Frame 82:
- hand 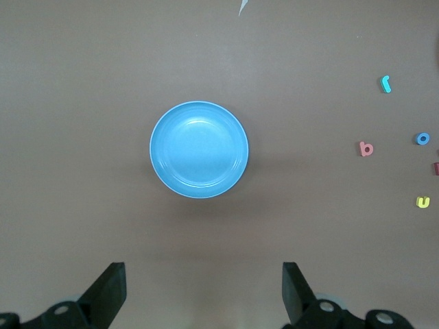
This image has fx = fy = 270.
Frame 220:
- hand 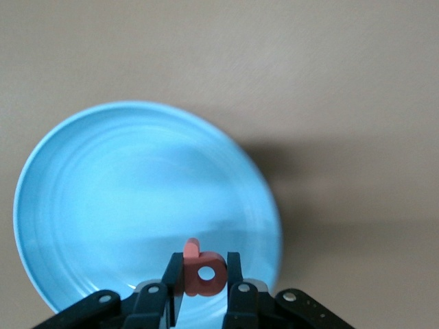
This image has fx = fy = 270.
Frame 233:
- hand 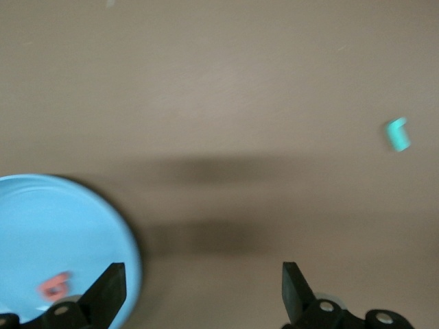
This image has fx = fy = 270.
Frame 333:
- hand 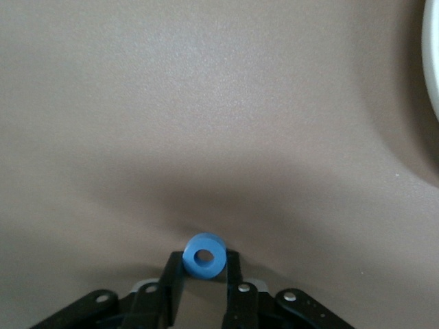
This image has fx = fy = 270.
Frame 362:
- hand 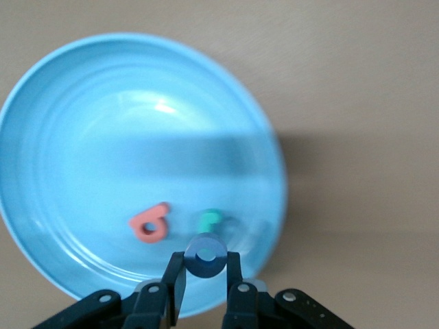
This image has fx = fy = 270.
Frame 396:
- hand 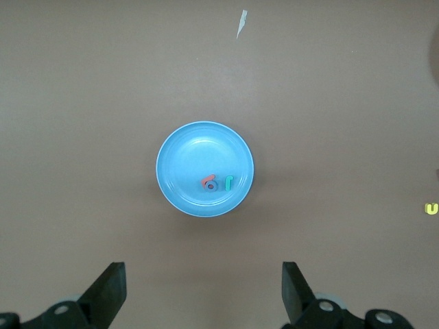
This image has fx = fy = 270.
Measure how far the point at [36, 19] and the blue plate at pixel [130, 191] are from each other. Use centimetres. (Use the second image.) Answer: The distance is about 14.1 centimetres.
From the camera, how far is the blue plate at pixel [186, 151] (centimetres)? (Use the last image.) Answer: It's about 54.7 centimetres away.
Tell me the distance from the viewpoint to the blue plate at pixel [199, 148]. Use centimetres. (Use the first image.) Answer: 54.5 centimetres from the camera.
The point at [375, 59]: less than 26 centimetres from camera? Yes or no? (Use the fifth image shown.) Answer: Yes.
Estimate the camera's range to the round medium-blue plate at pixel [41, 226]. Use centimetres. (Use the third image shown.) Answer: Estimated at 27.2 centimetres.
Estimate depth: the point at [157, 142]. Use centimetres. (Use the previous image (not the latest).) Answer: 18.2 centimetres or so.
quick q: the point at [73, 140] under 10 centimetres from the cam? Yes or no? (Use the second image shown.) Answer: No.
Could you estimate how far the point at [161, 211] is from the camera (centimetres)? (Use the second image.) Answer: Roughly 20.0 centimetres.
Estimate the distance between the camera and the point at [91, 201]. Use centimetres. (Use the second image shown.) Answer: 20.4 centimetres or so.
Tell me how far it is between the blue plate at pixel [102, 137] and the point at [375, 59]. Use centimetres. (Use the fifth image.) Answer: Close to 18.6 centimetres.
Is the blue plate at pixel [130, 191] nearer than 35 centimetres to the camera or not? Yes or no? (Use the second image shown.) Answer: Yes.
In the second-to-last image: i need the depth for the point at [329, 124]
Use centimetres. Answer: Its depth is about 17.7 centimetres.
